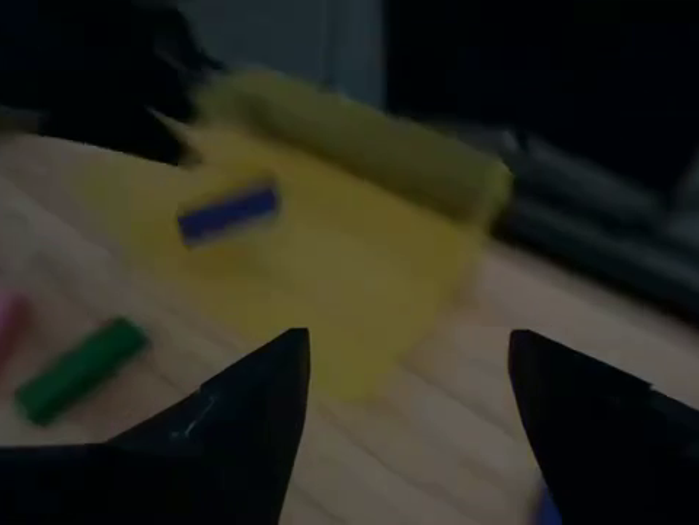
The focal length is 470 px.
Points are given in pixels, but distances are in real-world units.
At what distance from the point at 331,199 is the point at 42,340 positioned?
22.7 cm

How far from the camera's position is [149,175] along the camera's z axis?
421 mm

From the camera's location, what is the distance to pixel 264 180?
16.11 inches

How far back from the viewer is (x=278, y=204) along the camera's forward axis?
38.8 cm

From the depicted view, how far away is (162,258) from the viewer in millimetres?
360

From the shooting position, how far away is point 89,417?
285 mm

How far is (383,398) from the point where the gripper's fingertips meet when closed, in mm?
182

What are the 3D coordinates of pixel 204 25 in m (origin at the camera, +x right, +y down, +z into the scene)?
(-0.764, -1.250, 2.515)

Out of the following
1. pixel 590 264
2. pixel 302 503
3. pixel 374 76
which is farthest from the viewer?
pixel 374 76

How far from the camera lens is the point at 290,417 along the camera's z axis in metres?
0.09

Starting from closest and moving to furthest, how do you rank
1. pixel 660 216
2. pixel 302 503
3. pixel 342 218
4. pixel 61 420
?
pixel 302 503 < pixel 61 420 < pixel 342 218 < pixel 660 216

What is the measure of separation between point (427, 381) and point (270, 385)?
224 mm

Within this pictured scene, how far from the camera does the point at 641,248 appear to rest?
319mm

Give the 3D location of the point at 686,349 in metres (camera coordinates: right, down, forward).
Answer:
(0.211, 0.054, 0.286)

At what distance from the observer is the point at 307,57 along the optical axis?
2.22 m

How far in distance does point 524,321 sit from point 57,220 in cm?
37.2

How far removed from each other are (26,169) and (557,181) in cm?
156.0

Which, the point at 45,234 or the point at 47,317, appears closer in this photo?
the point at 47,317

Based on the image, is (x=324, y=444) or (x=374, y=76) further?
(x=374, y=76)

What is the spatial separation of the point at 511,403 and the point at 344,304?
12.3 centimetres

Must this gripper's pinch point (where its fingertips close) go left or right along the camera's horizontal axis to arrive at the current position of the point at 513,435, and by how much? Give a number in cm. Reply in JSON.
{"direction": "right", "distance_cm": 7.7}

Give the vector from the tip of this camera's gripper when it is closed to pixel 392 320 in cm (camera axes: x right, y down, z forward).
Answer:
(1.4, 1.9, 20.4)

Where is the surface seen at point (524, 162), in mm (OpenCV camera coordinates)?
(634, -360, 1680)

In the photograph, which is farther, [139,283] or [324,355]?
[139,283]

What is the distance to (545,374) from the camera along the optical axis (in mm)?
87

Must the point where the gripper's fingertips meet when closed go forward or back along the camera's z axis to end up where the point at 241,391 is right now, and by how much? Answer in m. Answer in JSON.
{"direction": "back", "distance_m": 0.037}

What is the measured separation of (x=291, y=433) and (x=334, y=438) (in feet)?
0.62
